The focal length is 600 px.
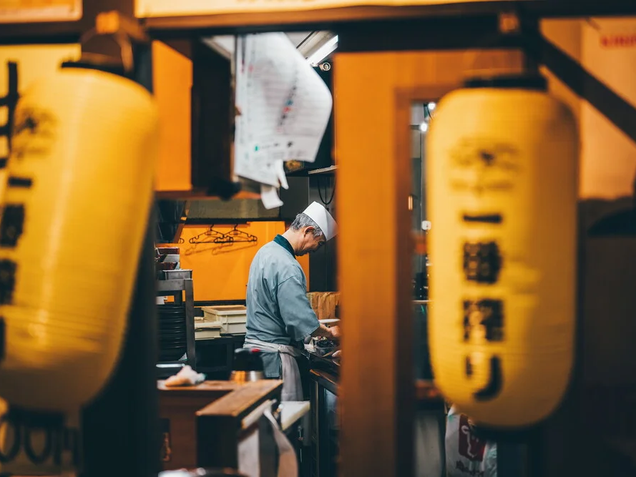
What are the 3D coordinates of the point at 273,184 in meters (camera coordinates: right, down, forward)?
(-0.26, -0.32, 3.51)

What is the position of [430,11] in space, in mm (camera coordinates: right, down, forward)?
(503, -1016, 2679)

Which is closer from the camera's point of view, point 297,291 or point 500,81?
point 500,81

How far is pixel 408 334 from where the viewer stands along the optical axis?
2.78m

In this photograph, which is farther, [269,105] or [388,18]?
[269,105]

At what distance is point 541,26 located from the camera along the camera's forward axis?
268cm

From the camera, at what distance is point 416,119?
929 centimetres

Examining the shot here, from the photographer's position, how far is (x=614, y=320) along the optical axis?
105 inches

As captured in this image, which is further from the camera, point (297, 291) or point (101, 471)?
point (297, 291)

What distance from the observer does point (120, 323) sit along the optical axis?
218cm

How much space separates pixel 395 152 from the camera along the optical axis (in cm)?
275

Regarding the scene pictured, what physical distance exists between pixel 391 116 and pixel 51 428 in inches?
85.9

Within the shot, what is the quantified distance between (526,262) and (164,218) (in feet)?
30.5

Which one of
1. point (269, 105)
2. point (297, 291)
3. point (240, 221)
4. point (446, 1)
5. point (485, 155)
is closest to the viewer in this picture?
point (485, 155)

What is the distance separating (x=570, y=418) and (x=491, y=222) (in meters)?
1.25

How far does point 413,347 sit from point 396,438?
425mm

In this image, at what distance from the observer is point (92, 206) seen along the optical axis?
6.64ft

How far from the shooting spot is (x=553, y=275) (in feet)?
6.67

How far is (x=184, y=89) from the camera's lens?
326 cm

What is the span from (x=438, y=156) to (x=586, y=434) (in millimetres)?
1534

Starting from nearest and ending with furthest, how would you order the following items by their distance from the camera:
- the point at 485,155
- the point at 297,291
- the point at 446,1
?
the point at 485,155
the point at 446,1
the point at 297,291

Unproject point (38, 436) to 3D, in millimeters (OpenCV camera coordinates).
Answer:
(-1323, 940, 2861)

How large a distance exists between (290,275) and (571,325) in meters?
4.78
